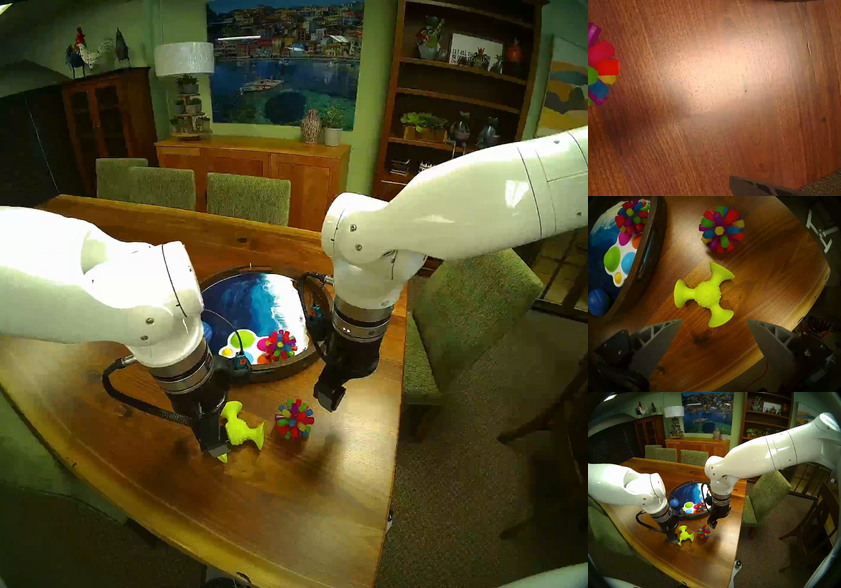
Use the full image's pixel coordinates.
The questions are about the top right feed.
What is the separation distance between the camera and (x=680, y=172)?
0.760 feet

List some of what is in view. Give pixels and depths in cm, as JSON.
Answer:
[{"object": "polished desk", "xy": [709, 78], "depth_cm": 22.7}]

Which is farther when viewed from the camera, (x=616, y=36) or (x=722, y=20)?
(x=722, y=20)

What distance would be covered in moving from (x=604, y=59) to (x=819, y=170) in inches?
10.14

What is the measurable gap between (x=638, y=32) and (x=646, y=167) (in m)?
0.13

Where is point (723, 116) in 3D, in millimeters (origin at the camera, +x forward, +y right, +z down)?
(236, 10, 18)

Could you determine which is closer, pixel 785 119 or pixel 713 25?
pixel 713 25

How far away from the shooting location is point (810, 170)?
273 mm

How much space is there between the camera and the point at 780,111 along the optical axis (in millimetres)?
251

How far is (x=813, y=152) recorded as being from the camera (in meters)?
0.27

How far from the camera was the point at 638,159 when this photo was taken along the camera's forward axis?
217mm

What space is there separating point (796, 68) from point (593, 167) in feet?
0.74

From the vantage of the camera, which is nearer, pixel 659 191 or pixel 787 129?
pixel 659 191

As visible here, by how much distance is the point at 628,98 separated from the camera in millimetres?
207

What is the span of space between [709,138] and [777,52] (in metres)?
0.11

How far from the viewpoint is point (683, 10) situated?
21.2 centimetres

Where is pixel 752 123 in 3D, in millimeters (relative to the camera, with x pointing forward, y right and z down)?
(245, 39, 25)

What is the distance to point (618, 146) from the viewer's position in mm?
210
